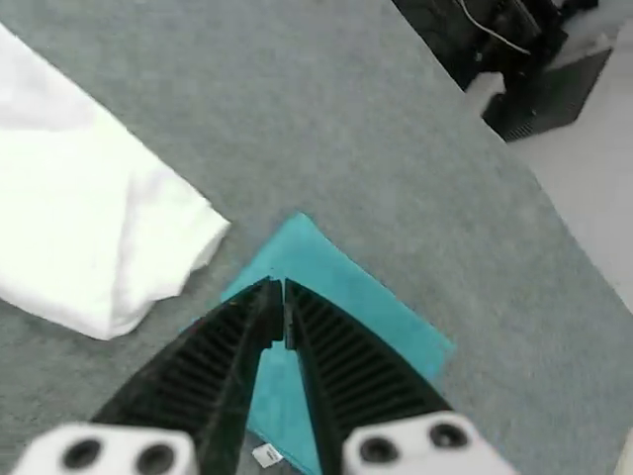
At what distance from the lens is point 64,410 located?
0.267 meters

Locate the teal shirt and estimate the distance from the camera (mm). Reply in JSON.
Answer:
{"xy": [348, 283], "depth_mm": 341}

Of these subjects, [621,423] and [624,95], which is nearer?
[621,423]

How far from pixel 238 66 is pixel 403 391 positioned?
0.973ft

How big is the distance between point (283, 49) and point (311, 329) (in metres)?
0.292

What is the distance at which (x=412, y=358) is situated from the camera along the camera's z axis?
0.348 meters

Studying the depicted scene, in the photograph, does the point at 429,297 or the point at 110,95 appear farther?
the point at 429,297

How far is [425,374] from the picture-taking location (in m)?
0.346

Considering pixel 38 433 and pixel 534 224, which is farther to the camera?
pixel 534 224

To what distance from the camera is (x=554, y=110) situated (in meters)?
1.165

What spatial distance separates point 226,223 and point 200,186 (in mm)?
32

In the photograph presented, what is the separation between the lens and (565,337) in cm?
46.4

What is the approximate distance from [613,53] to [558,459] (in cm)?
108.0

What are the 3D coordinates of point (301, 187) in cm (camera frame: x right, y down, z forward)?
(-0.8, -3.5, 34.7)

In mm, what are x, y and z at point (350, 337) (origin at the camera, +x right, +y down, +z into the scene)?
(9, 25, 107)

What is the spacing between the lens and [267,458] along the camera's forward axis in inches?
12.22

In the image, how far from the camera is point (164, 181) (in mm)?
301

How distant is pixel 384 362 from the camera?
9.8 cm
